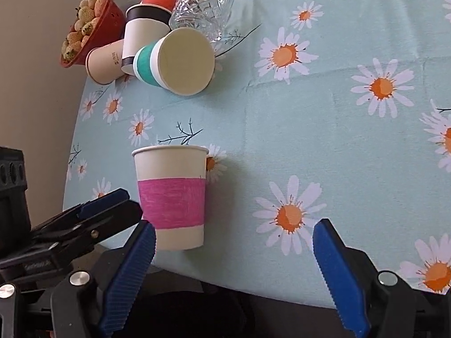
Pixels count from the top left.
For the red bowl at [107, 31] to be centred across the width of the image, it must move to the right.
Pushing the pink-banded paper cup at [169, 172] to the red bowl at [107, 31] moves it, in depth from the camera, farther
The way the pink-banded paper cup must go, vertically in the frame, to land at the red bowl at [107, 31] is up.
